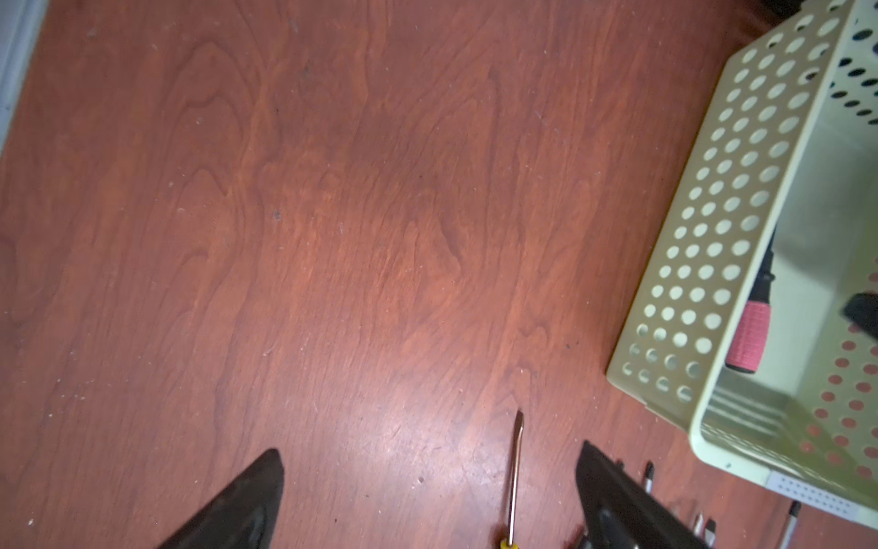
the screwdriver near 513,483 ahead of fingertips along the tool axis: 0.093m.
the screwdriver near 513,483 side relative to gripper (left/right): Right.
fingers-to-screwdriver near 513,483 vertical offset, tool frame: Down: 0.160m.
